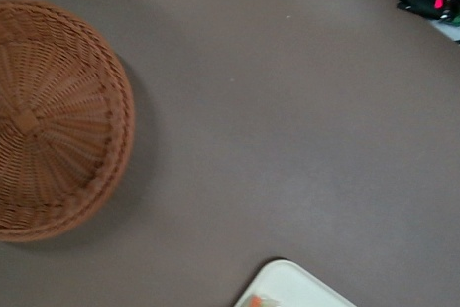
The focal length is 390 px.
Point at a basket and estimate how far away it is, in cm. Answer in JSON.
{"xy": [15, 101], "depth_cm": 49.8}
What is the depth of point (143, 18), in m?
0.511
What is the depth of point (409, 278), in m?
0.524
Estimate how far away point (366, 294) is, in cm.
52.4
